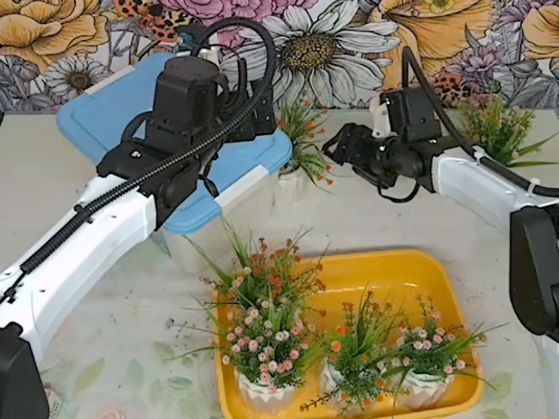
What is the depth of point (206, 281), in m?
0.842
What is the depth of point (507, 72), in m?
1.217
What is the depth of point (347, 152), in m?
0.954
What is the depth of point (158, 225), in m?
0.612
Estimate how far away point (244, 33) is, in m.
1.146
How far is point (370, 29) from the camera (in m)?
1.139
